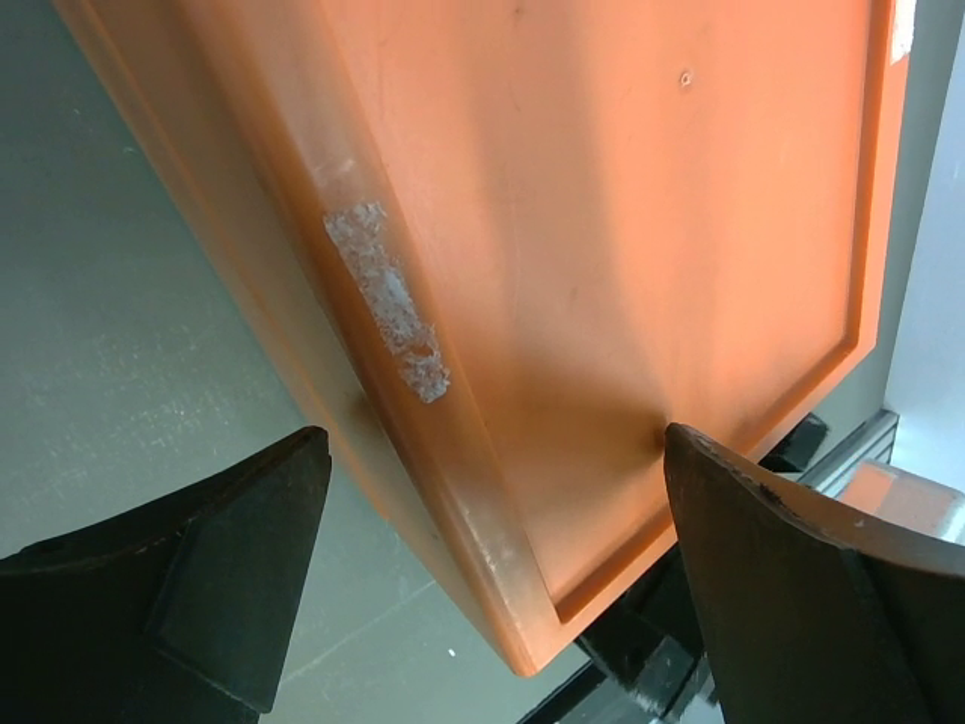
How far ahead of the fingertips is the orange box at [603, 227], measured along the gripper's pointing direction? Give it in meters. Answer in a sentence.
Along the tool axis, the orange box at [603, 227] sits beyond the tool tip by 0.010 m.
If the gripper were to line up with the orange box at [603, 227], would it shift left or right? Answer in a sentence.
To grasp the orange box at [603, 227], the jaws have to slide right.
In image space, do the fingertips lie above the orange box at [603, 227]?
No.
